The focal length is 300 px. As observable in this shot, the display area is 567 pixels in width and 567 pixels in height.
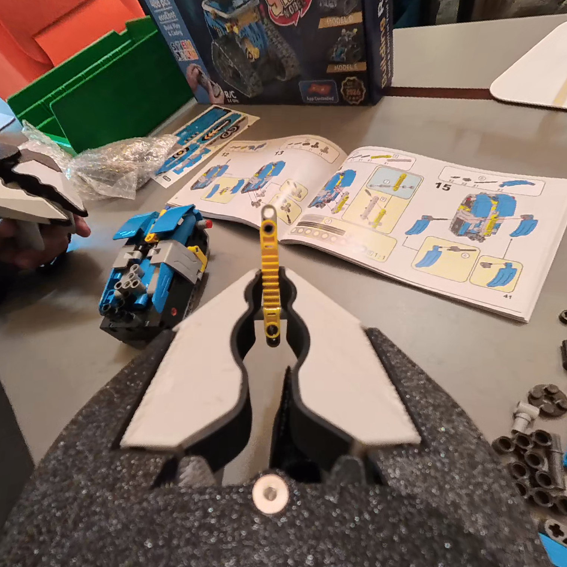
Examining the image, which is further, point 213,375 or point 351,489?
point 213,375

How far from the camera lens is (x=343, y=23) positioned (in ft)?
1.049

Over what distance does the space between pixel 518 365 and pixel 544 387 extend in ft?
0.048

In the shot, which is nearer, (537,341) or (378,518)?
(378,518)

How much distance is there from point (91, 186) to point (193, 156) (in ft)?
0.467

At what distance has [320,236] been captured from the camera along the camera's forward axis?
25.3 centimetres

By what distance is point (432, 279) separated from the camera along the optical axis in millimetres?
212

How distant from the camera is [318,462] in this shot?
0.073 m

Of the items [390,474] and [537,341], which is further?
[537,341]

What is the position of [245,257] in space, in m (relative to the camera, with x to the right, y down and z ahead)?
(-0.036, -0.023, 0.281)

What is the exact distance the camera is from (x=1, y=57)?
1.780 feet

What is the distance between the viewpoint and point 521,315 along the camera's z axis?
7.11 inches

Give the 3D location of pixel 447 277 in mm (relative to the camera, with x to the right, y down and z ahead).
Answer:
(112, -3, 210)

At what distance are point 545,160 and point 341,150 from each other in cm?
16.9

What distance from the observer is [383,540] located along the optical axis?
0.044 meters

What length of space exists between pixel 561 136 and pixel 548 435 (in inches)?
9.80

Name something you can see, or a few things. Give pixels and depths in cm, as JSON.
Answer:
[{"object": "yellow beam", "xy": [269, 276], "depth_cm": 14.0}]

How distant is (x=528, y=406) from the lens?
0.151 metres
